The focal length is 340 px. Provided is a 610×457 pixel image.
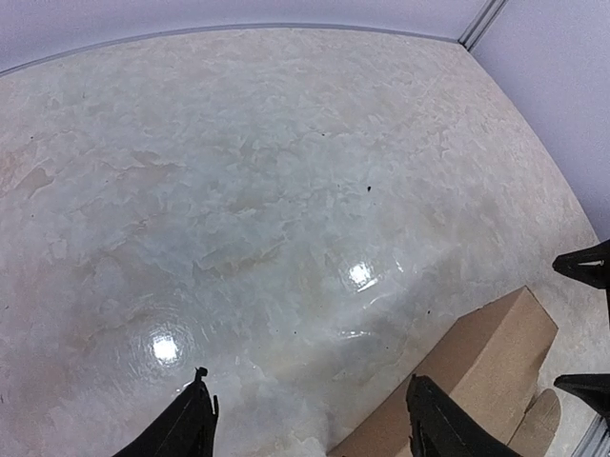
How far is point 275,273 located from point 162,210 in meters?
0.108

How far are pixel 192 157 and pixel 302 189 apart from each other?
10.8 cm

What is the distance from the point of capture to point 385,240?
1.031 feet

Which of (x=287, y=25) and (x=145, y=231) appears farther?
(x=287, y=25)

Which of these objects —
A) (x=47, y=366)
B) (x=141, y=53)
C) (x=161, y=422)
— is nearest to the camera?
(x=161, y=422)

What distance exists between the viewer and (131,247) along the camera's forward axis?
0.243 m

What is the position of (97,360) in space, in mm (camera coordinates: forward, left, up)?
(198, 150, -95)

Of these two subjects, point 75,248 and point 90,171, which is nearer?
point 75,248

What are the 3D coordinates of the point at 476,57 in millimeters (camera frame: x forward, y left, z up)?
(674, -414, 418)

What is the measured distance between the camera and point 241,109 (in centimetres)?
33.7

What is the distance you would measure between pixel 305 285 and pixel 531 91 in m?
0.671

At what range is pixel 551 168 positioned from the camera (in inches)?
19.61

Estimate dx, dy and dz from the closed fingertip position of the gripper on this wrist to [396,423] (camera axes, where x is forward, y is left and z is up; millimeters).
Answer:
(90, -57, -72)

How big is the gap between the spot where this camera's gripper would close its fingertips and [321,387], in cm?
15.9

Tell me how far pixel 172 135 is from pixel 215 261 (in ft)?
0.443

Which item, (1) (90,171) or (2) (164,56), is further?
(2) (164,56)

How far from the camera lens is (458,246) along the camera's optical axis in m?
0.339

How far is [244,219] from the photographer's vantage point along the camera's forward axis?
0.925 feet

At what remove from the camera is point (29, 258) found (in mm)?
210

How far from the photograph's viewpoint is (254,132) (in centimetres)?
32.8

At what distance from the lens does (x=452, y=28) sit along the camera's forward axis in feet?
2.013

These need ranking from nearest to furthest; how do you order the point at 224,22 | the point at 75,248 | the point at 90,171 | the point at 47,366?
the point at 47,366 < the point at 75,248 < the point at 90,171 < the point at 224,22

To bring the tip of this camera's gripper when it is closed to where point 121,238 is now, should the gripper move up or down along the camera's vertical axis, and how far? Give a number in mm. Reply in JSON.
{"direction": "up", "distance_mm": 43}

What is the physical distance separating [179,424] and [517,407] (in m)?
0.213

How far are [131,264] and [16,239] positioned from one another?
113mm

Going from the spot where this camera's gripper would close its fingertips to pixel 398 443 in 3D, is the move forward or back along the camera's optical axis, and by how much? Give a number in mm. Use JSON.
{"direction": "forward", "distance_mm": 68}

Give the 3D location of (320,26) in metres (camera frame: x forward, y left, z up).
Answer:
(0.465, -0.023, 0.320)
